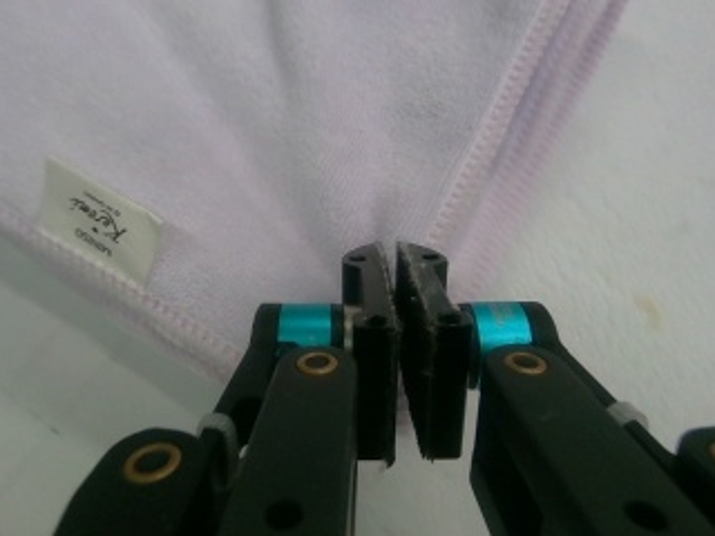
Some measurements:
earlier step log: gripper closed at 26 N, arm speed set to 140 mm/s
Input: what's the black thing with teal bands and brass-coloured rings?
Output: It's the two-fingered robot gripper.
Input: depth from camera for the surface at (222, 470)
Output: Approx. 6.0 cm.
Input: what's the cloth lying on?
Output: The cloth is lying on a white surface.
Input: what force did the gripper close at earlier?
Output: The gripper closed at 26 N.
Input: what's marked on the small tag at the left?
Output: dark printed lettering, upside down
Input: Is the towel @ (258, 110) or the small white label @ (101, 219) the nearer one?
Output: The small white label.
